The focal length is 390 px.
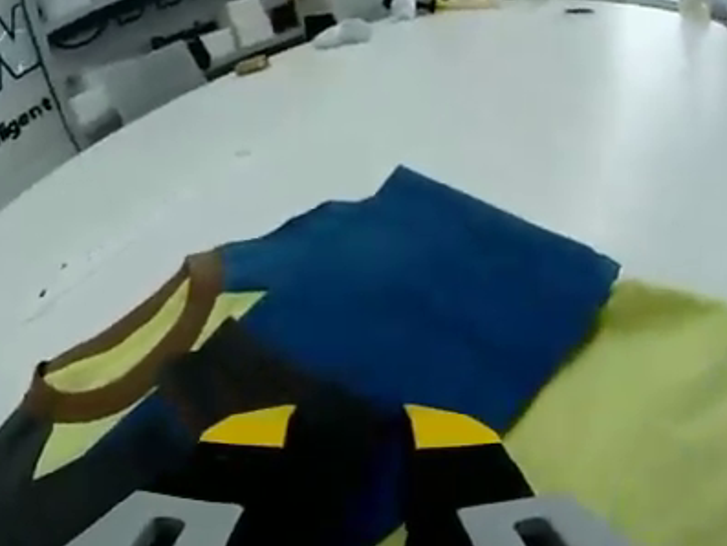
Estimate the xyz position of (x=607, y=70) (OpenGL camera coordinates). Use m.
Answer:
(0.302, 0.239, -0.359)

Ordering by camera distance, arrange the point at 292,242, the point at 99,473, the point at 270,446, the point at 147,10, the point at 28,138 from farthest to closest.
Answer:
the point at 147,10, the point at 28,138, the point at 292,242, the point at 99,473, the point at 270,446

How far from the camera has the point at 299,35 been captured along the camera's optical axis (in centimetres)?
200.4

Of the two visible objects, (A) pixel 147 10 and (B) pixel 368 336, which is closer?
(B) pixel 368 336

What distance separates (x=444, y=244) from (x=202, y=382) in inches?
4.84

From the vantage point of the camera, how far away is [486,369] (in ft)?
0.417

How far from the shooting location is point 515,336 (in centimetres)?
13.3

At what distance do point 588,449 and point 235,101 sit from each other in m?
0.620

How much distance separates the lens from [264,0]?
2.126 meters

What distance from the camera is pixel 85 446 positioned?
12.8cm

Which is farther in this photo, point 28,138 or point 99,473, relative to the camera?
point 28,138

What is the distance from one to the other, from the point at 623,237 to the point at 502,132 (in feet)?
0.471

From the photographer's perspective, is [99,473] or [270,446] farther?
[99,473]

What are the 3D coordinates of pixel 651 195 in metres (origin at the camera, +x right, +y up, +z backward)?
(0.171, 0.041, -0.181)

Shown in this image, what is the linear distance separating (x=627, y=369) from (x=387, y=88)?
1.303 feet

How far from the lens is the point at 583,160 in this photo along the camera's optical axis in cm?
22.3

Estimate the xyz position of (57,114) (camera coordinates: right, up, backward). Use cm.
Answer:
(-179.0, 87.6, -160.4)

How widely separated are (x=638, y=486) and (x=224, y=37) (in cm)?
232.2

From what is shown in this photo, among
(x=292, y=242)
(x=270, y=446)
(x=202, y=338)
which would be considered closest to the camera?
(x=270, y=446)

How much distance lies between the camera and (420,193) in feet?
0.686

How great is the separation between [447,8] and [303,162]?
3.632 feet

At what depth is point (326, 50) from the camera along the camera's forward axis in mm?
766

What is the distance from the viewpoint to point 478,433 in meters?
0.091
